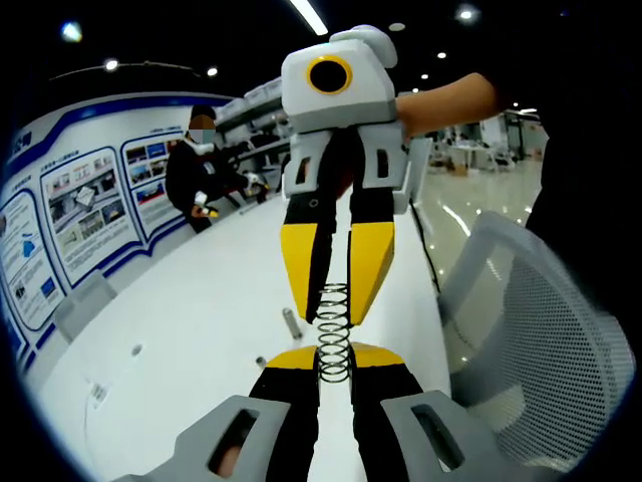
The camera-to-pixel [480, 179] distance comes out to 343 cm.
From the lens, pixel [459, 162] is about 381 cm away.
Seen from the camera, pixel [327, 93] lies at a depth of 11 cm.
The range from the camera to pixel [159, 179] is 174 cm.
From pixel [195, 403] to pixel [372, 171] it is 36 cm.
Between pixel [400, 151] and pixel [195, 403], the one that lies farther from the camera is pixel [195, 403].
